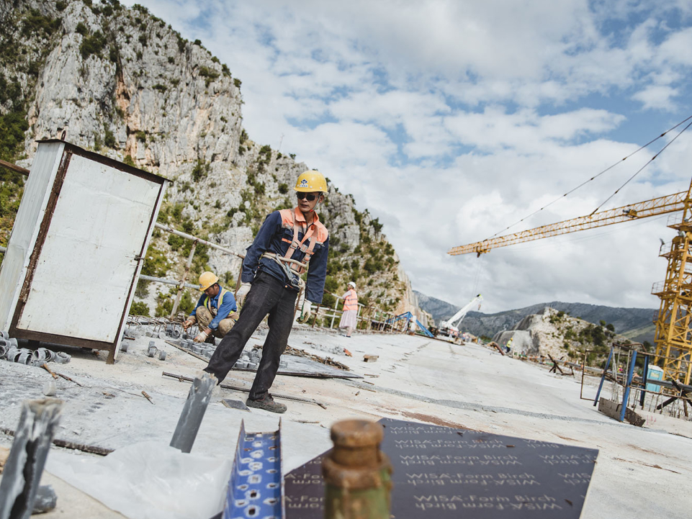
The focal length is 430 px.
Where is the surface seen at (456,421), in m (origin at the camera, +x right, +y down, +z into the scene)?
(1.02, 1.51, 4.04)

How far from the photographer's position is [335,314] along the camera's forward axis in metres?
16.2

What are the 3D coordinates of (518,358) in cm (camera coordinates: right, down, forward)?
(1415, 812, 3589)

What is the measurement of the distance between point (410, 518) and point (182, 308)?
116 ft

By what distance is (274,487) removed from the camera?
1.31m

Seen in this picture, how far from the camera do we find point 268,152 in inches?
2580

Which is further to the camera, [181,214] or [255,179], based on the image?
[255,179]

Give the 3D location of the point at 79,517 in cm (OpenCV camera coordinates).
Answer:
(-84, 81, 133)

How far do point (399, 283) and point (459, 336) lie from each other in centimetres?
1353

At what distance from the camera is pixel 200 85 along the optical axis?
55133 millimetres

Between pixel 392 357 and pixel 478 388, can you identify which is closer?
pixel 478 388

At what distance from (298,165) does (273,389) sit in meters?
65.5

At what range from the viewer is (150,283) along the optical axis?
141 ft

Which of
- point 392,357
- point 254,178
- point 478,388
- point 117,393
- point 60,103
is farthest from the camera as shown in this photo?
point 254,178

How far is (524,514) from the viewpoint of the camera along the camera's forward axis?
4.83ft

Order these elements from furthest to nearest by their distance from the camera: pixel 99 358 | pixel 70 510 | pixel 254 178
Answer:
pixel 254 178 > pixel 99 358 > pixel 70 510

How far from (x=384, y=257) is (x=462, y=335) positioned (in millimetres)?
16998

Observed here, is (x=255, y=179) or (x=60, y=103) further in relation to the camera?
(x=255, y=179)

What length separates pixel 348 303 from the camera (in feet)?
54.8

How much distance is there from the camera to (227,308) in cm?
616

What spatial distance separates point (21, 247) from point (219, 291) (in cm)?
293

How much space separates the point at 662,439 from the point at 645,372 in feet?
8.96

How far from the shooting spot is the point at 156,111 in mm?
51542
